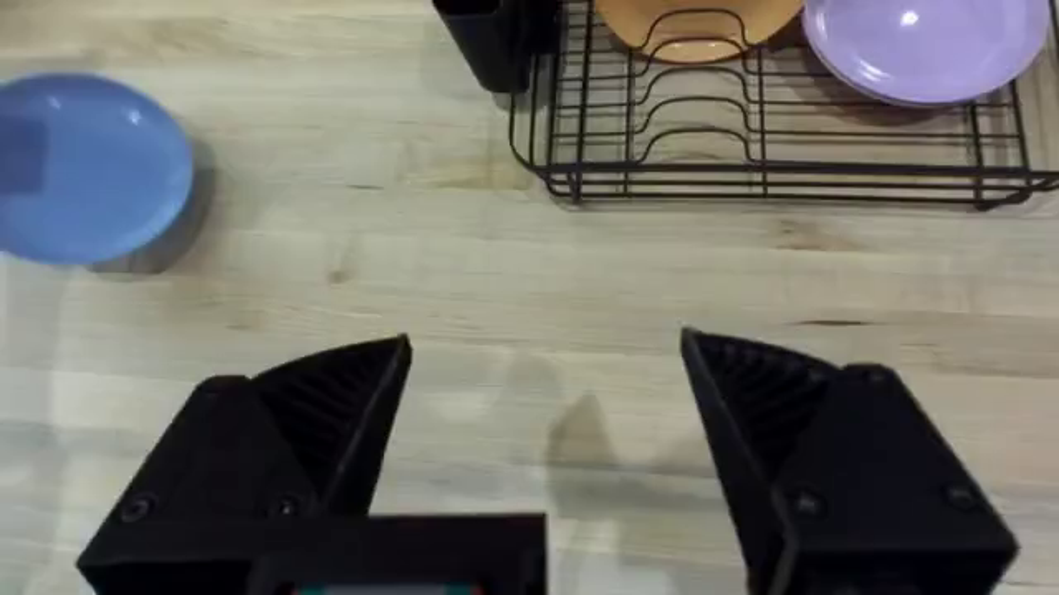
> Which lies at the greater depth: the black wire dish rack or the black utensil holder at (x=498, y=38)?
The black wire dish rack, by depth.
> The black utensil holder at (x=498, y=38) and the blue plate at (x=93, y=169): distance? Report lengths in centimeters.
Somewhere around 37.7 centimeters.
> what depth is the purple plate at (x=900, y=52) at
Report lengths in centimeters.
About 48.4 centimeters from the camera.
